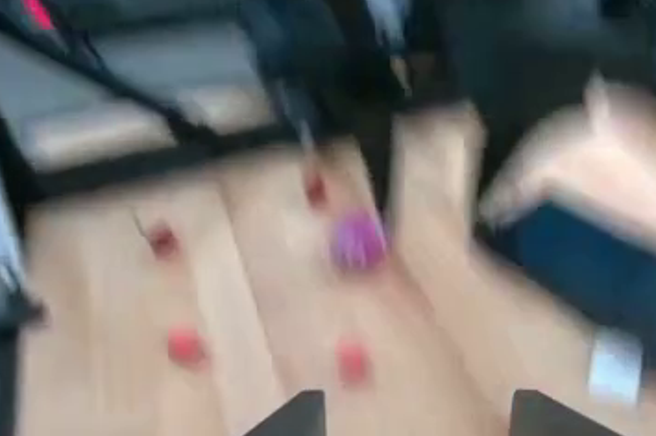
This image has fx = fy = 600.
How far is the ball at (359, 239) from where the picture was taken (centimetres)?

From the look of it, the ball at (359, 239) is 53.3 cm from the camera.

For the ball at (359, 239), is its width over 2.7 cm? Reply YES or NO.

YES

